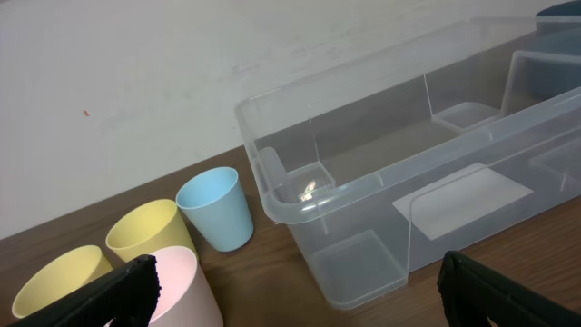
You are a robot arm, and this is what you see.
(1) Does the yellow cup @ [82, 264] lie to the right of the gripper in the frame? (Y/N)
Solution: N
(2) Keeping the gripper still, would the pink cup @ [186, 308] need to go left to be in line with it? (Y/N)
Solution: N
